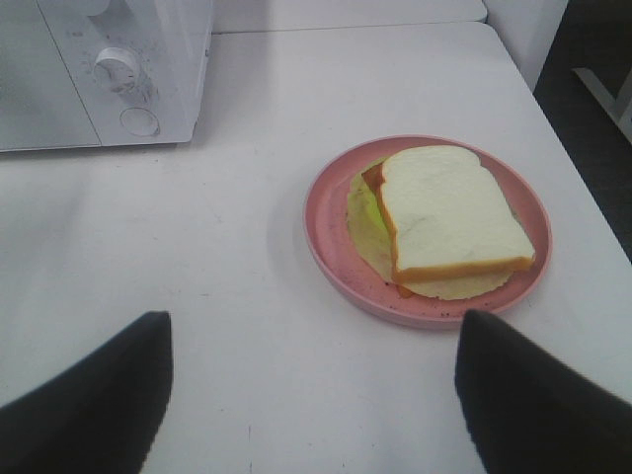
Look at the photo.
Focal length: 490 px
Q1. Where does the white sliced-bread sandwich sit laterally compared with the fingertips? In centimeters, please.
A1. 11.6 right

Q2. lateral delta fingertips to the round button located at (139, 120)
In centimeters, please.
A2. 16.7 left

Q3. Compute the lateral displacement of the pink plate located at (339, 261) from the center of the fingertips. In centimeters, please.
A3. 2.6 right

